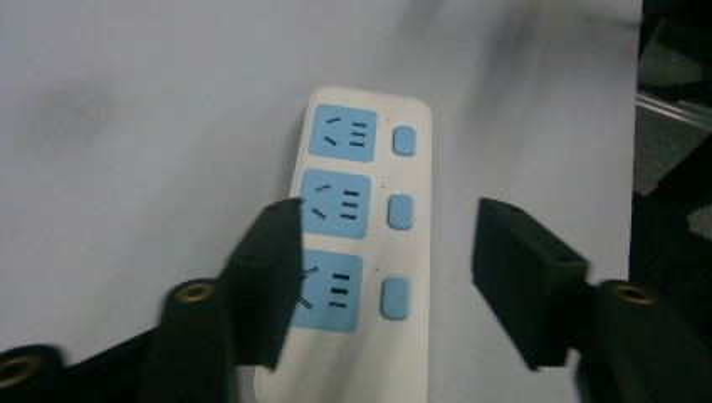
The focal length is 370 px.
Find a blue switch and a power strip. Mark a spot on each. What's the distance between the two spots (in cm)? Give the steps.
Blue switch: pixel (397, 289), depth ≈ 16.4 cm
Power strip: pixel (355, 351), depth ≈ 15.3 cm
Offset across the image ≈ 3.0 cm
Depth offset = 16.4 - 15.3 = 1.1 cm
Straight-line distance = √(offset across the image² + depth offset²) = √(3.0² + 1.1²) = 3.2 cm
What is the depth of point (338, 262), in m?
0.167
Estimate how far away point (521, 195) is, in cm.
22.4
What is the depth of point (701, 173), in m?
0.400
